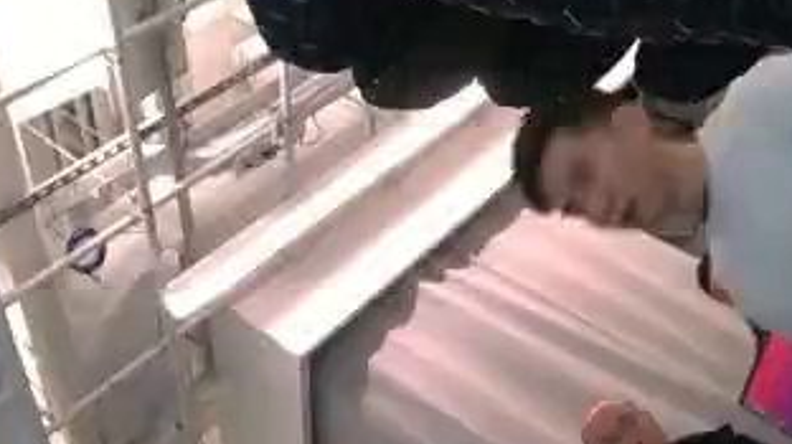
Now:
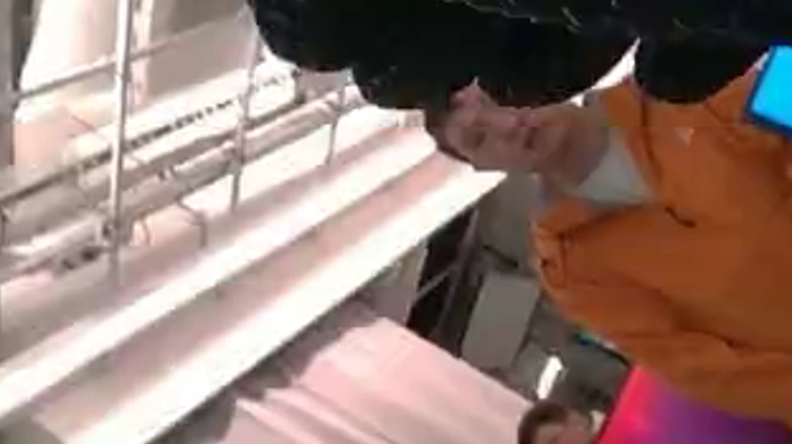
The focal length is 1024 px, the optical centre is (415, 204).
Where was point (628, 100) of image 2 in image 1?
out of view
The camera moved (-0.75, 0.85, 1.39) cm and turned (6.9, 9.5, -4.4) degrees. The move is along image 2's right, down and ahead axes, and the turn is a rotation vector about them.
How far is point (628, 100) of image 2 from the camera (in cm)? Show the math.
Match in image 1: out of view, so can't triangulate
Estimated depth ~ 114.1 cm
